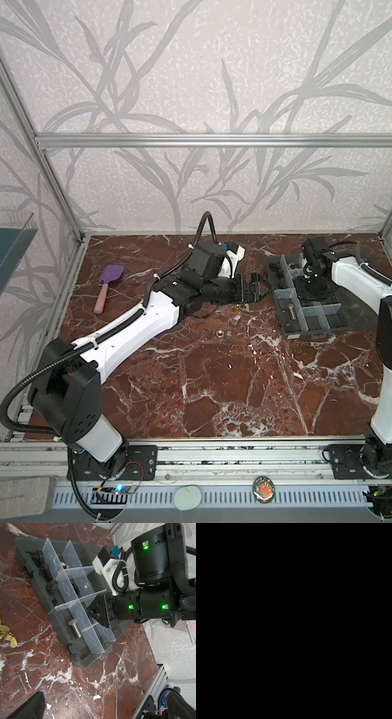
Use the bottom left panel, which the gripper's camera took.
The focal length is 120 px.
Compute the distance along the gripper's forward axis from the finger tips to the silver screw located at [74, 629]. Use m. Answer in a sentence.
The approach-axis offset between the TCP and the silver screw located at [74, 629] is 0.234 m.
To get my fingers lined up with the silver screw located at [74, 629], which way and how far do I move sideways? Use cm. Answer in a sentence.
The side-to-side move that centers the gripper on the silver screw located at [74, 629] is 8.3 cm left.
